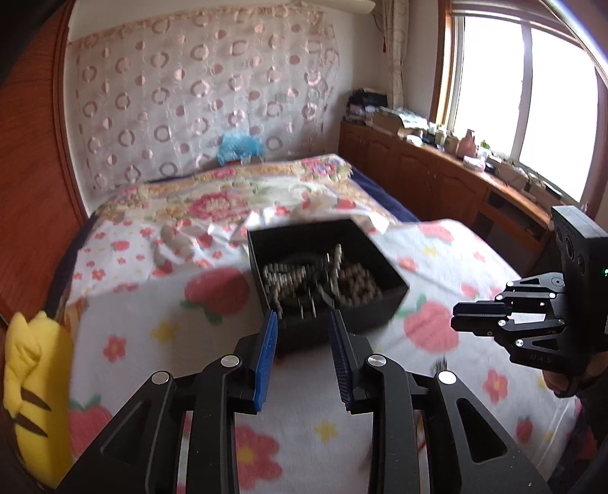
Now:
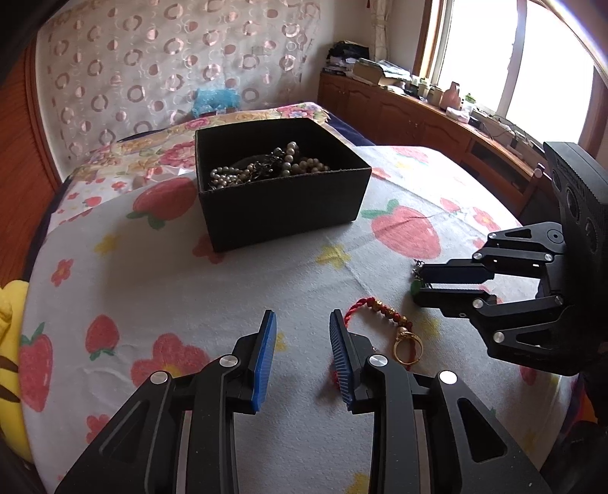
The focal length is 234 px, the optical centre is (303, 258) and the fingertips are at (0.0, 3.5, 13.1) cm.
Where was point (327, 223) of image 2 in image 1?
[369, 328]
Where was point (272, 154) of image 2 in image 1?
[321, 261]
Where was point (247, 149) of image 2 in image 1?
[297, 248]
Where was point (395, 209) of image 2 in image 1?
[423, 305]
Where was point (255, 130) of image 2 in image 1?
[304, 231]
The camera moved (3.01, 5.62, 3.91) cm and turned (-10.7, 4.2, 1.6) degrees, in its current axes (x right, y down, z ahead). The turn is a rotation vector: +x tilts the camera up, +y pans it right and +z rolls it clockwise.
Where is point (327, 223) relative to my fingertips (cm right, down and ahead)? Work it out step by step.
Same point in image 1: (369, 328)
Lens distortion: too large to triangulate
Depth by eye ≈ 19.5 cm
Right of the camera = (x − centre x) × depth ÷ focal length = (327 − 303) × 19.5 ÷ 234 = 2.0 cm
Down from the camera = (y − centre y) × depth ÷ focal length = (223 − 258) × 19.5 ÷ 234 = -2.9 cm
Offset = (right, down, depth) − fingertips = (2.0, -2.9, 19.5) − (0.0, 3.5, 13.1) = (2.0, -6.4, 6.4) cm
Would closing now pinch that exact spot? no
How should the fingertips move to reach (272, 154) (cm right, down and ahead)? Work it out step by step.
Same point in image 1: (321, 261)
Lens distortion: too large to triangulate
Depth by eye ≈ 20.1 cm
Right of the camera ≈ -2.9 cm
Down from the camera ≈ -9.6 cm
Offset = (right, down, depth) − fingertips = (-2.9, -9.6, 20.1) − (0.0, 3.5, 13.1) = (-2.9, -13.1, 7.0) cm
Would closing now pinch that exact spot? no
